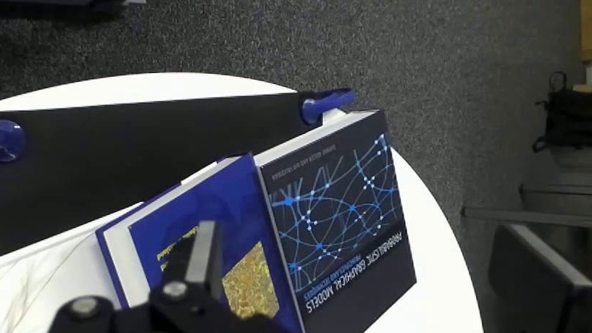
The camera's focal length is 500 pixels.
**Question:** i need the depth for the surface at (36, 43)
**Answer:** I'd estimate 103.3 centimetres.

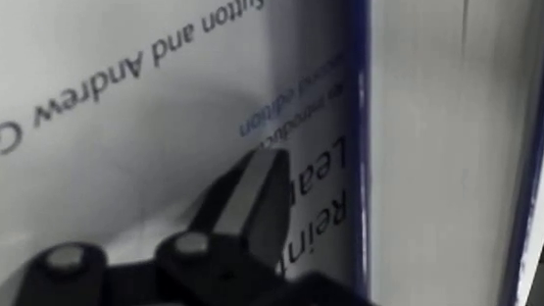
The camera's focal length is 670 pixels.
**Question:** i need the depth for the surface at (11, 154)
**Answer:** I'd estimate 10.0 centimetres.

